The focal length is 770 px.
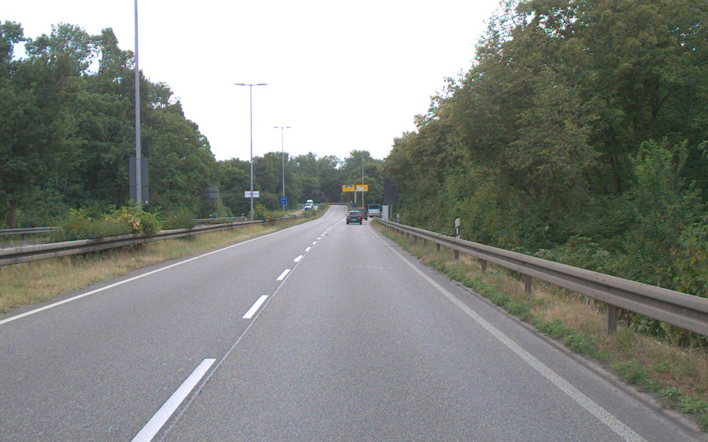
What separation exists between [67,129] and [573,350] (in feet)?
150

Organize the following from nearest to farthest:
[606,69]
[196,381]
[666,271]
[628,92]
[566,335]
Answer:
[196,381], [566,335], [666,271], [606,69], [628,92]

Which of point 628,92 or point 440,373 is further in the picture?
point 628,92

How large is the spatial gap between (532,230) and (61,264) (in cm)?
1677

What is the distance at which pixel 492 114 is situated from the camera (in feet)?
88.0

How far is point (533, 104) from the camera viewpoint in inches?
1092

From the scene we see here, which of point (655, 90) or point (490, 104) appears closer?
point (490, 104)

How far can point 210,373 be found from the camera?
730cm

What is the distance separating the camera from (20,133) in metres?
46.5

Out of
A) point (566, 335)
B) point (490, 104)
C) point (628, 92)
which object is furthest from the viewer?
point (628, 92)

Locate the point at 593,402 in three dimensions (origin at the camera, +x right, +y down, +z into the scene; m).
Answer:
(1.95, 1.41, 6.28)

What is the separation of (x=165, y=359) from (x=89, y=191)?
237ft

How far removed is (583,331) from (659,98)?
24.5 metres

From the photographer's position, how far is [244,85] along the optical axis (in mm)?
55248

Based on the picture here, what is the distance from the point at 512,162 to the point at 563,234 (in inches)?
125

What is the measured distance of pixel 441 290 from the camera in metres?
14.8

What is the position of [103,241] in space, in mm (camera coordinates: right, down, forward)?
(-6439, 491, 19670)

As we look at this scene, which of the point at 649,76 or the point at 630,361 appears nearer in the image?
the point at 630,361

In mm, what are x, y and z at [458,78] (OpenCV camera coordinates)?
(3860, -4995, 28111)

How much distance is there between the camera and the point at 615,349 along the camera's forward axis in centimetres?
797

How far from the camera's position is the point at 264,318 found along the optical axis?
10972 millimetres

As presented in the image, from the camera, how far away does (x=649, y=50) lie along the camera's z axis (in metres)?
27.0

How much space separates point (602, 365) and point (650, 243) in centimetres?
940
